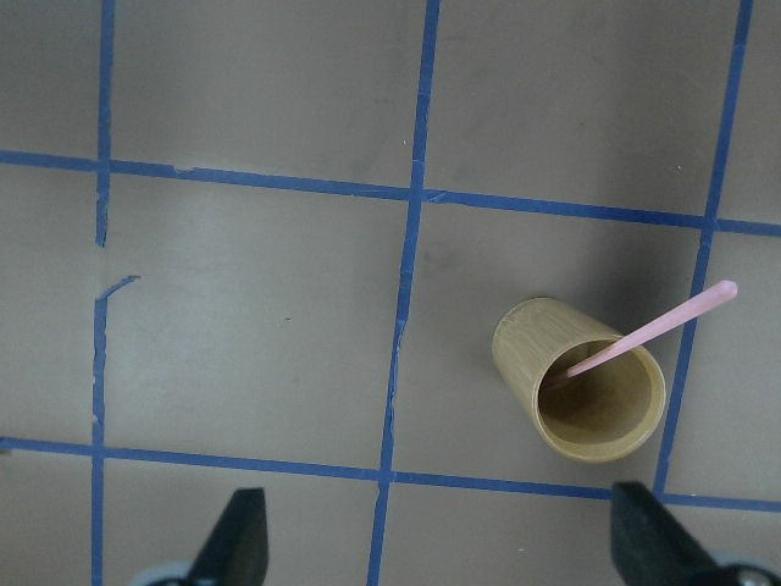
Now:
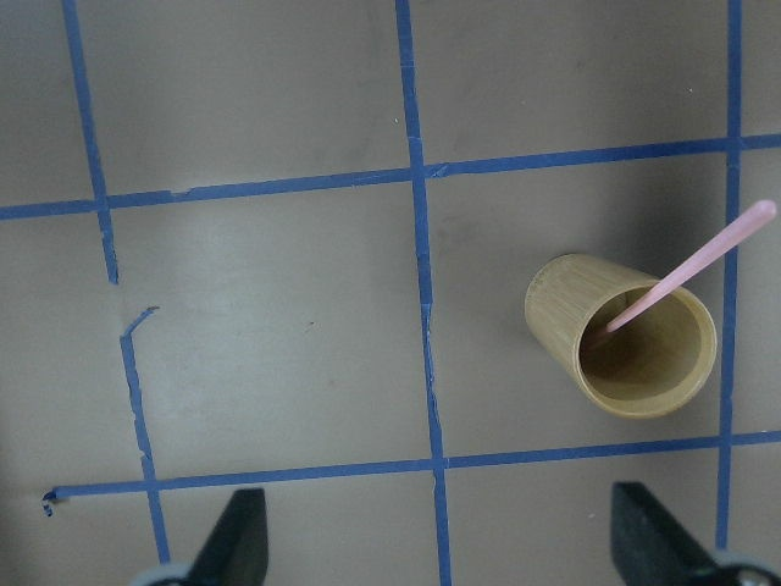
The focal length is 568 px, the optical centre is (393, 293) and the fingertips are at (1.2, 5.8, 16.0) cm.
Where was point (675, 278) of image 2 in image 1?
[637, 337]
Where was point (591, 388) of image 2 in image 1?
[544, 426]
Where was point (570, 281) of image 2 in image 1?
[541, 323]
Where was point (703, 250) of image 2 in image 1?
[666, 316]
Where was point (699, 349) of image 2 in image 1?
[648, 407]
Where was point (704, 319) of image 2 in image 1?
[657, 379]
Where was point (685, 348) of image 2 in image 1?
[635, 403]
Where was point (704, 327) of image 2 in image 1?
[656, 387]
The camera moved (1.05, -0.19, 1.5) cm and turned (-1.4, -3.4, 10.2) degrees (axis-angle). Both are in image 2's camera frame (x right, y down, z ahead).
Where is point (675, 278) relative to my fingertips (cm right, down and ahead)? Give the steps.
In image 1: (637, 337)
Lens distortion: small
Corrected for the turn = (637, 337) rotated by (1.4, 3.4, -10.2) degrees = (681, 276)
Parallax in x = 681 − 675 = 6 px, too small to triangulate
Depth ≈ 29.1 cm
Right of the camera = (x − centre x) × depth / focal length = (675 − 393) × 29.1 / 568 = 14.4 cm
Down from the camera = (y − centre y) × depth / focal length = (278 − 293) × 29.1 / 568 = -0.8 cm
From the fingertips = (right, down, depth) − fingertips = (14.4, -0.8, 29.1) − (1.2, 5.8, 16.0) = (13.2, -6.6, 13.1) cm
Is that point where the fingertips would close? no
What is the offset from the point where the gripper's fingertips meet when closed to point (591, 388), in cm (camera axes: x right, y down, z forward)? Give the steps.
In image 1: (544, 426)
Lens distortion: small
Corrected for the turn = (544, 426) rotated by (1.4, 3.4, -10.2) degrees = (600, 382)
Parallax in x = 600 − 591 = 9 px, too small to triangulate
Depth ≈ 33.5 cm
Right of the camera = (x − centre x) × depth / focal length = (591 − 393) × 33.5 / 568 = 11.7 cm
Down from the camera = (y − centre y) × depth / focal length = (388 − 293) × 33.5 / 568 = 5.6 cm
From the fingertips = (right, down, depth) − fingertips = (11.7, 5.6, 33.5) − (1.2, 5.8, 16.0) = (10.5, -0.2, 17.5) cm
Is that point where the fingertips would close? no
